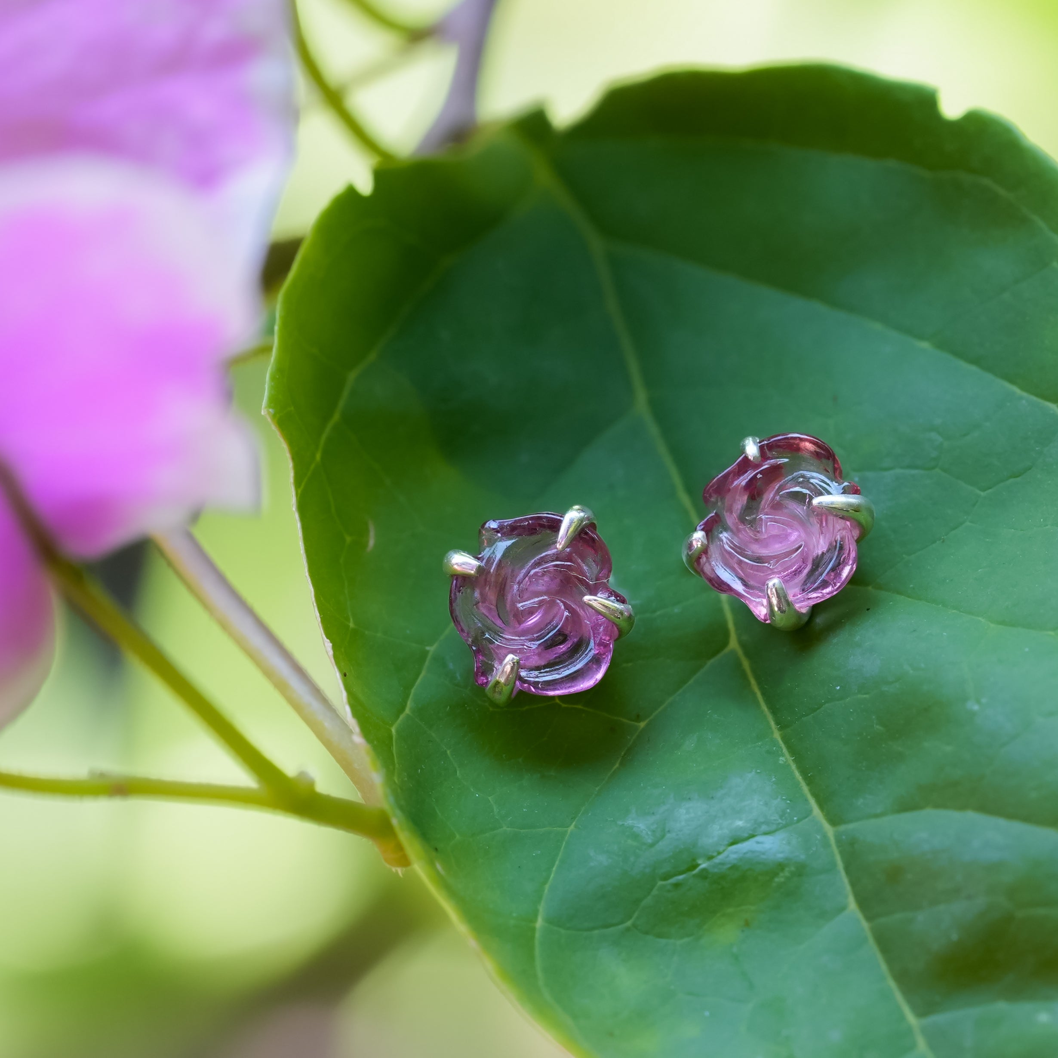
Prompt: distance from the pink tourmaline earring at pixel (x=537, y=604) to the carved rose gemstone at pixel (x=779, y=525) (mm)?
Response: ~13 millimeters

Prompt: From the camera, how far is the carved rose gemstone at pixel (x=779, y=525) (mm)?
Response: It's about 82 millimeters away.

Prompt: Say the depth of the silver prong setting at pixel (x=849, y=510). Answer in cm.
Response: Maybe 7.7 centimeters.

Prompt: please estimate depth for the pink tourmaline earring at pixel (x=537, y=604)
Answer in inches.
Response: Roughly 3.2 inches.

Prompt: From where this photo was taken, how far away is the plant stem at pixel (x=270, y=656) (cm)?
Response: 7.8 centimeters.

